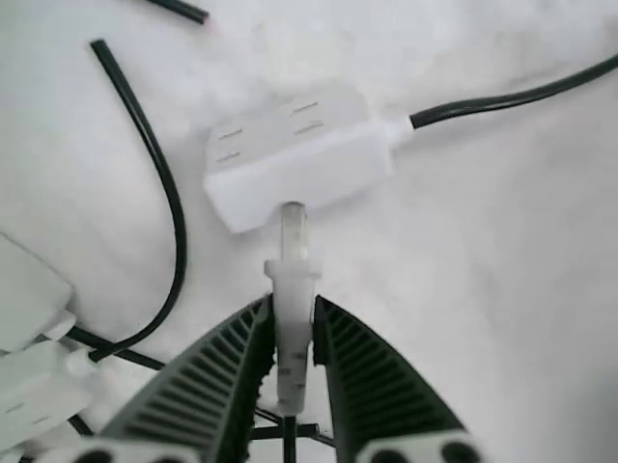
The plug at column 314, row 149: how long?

5.8 centimetres.

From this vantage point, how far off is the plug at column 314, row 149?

10.5 centimetres.

